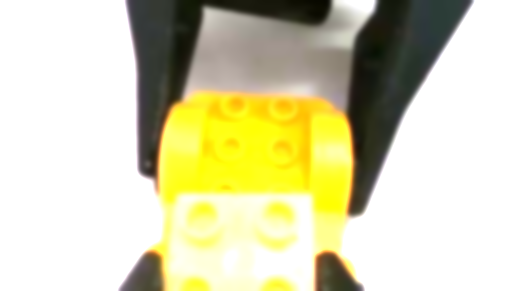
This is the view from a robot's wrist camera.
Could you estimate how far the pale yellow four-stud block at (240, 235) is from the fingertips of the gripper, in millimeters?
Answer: My estimate: 10mm.
